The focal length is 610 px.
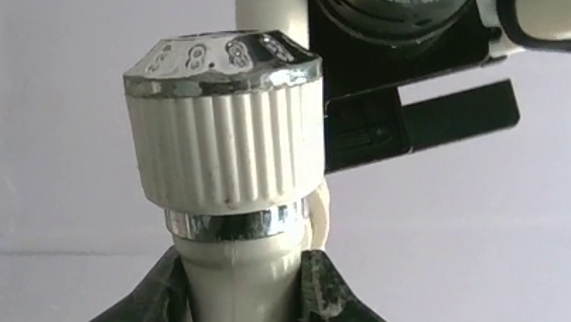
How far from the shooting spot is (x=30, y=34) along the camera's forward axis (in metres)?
0.781

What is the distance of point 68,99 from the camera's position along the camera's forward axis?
30.13 inches

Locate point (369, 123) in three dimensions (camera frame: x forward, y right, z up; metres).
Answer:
(0.261, 0.036, 0.016)

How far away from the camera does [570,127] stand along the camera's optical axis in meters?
0.748

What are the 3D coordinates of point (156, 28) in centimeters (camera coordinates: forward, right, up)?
(78.5, -16.5, 16.7)

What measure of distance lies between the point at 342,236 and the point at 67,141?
357 mm

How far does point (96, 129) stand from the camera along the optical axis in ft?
2.488

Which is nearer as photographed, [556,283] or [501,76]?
[556,283]

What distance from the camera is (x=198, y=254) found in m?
0.112

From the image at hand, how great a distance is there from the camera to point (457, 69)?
9.70 inches

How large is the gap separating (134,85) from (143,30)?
714 millimetres

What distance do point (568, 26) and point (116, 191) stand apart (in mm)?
602

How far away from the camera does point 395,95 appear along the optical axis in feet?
0.857

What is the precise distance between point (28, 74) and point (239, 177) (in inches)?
29.43

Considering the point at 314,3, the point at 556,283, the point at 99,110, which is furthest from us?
the point at 99,110

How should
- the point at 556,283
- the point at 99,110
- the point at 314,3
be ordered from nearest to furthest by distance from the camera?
the point at 314,3
the point at 556,283
the point at 99,110

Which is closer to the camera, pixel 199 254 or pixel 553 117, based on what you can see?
pixel 199 254

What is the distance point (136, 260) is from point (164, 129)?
0.659 meters

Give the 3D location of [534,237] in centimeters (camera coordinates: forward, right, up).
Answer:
(72.4, 29.6, -9.2)

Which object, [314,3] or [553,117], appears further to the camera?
[553,117]

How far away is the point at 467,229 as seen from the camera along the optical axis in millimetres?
729

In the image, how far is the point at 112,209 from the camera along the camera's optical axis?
2.428 ft

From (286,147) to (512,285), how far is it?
683 millimetres
